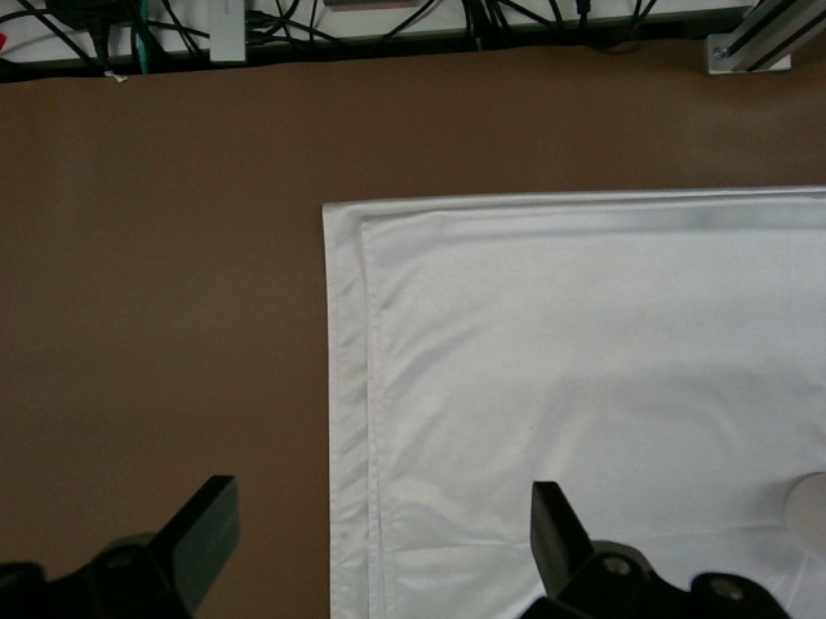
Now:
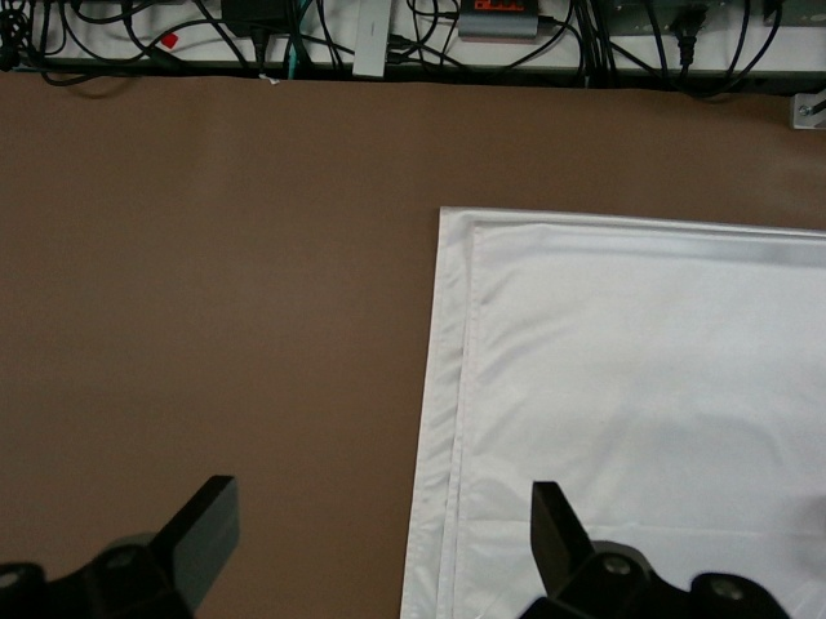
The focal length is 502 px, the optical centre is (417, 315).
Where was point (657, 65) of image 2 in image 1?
[551, 17]
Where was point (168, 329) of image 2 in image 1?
[34, 375]
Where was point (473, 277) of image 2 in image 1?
[369, 280]
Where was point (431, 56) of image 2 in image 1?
[299, 31]
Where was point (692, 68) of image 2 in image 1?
[592, 17]
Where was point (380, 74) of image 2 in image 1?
[242, 58]
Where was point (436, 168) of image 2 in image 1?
[316, 160]
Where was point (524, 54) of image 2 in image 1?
[403, 19]
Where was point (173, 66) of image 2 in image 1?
[5, 70]
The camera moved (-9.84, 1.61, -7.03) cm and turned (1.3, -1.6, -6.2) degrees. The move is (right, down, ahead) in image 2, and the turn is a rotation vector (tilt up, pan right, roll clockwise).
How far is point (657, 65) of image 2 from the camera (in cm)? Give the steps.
Same point in image 1: (551, 17)
Lens distortion: small
With the camera's turn undone = (551, 17) rotated by (-1.3, 1.6, 6.2) degrees = (595, 46)
Parallax in x = 595 - 657 = -62 px
Pixels from centre = 595 - 417 = 178 px
Depth = (focal length × move right - pixels from centre × move ahead) / parallax = (502 × (-9.84) - 178 × (-7.03)) / (-62) = (-4939.68 - (-1251.34)) / (-62) = -3688.34 / (-62) = 59.5 cm
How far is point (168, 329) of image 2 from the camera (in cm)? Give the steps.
Same point in image 1: (34, 375)
Lens distortion: small
With the camera's turn undone = (34, 375) rotated by (-1.3, 1.6, 6.2) degrees = (50, 345)
Parallax in x = 50 - 168 = -118 px
Pixels from centre = 50 - 417 = -367 px
Depth = (focal length × move right - pixels from centre × move ahead) / parallax = (502 × (-9.84) - (-367) × (-7.03)) / (-118) = (-4939.68 - 2580.01) / (-118) = -7519.69 / (-118) = 63.7 cm
